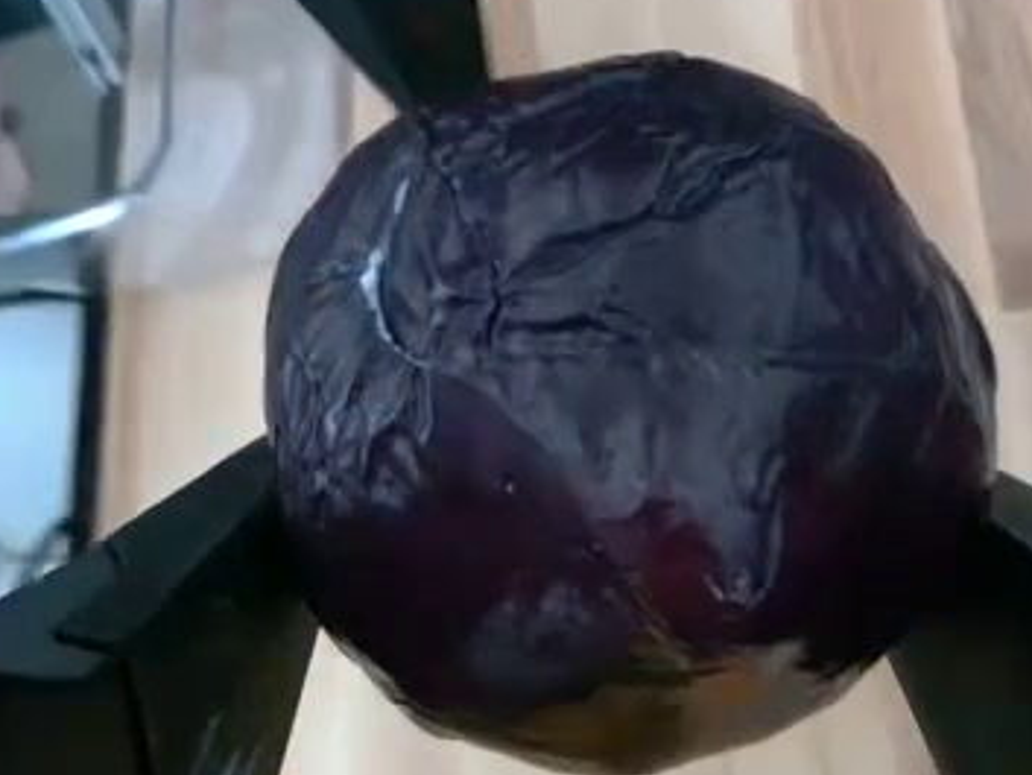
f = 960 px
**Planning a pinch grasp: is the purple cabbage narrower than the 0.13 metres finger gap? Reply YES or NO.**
YES

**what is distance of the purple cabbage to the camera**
Approx. 0.064 metres

